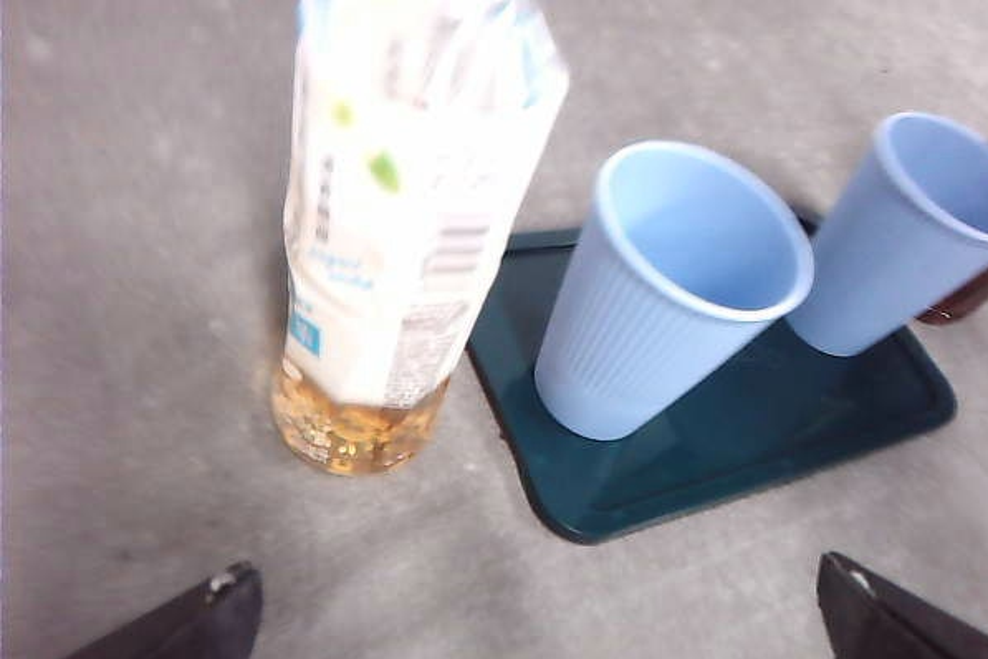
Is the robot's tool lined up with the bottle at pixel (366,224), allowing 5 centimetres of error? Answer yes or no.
no

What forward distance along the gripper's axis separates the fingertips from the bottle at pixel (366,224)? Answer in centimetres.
around 9.1 centimetres

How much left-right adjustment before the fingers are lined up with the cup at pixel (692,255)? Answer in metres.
right: 0.062 metres

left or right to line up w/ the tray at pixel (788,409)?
right

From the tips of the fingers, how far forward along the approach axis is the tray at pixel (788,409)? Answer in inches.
around 10.5 inches

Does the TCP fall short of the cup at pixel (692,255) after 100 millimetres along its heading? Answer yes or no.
yes

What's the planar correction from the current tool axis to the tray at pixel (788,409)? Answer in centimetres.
right: 12.9 centimetres, down: 7.4 centimetres

